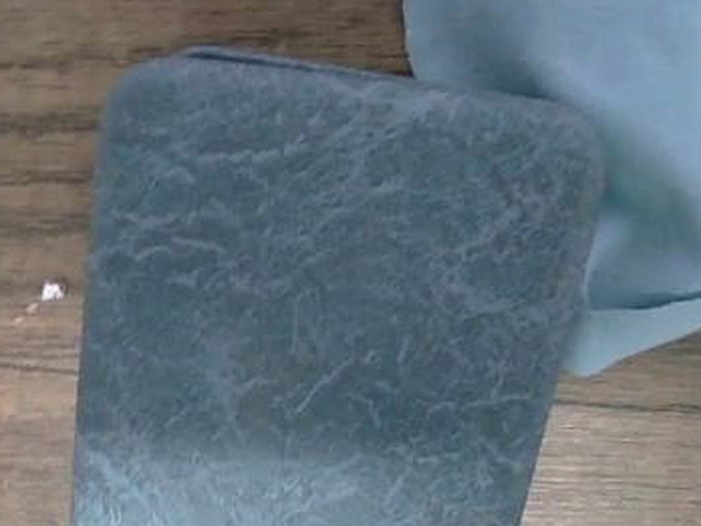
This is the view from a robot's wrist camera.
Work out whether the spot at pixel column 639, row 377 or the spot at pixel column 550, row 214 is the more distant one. The spot at pixel column 639, row 377.
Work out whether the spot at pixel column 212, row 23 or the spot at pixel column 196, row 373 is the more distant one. The spot at pixel column 212, row 23.
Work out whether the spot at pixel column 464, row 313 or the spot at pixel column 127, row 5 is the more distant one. The spot at pixel column 127, row 5.
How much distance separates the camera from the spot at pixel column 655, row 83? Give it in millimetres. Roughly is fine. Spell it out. One hundred twenty-two millimetres.
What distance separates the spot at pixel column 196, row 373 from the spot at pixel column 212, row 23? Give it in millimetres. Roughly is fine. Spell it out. Sixty-one millimetres.
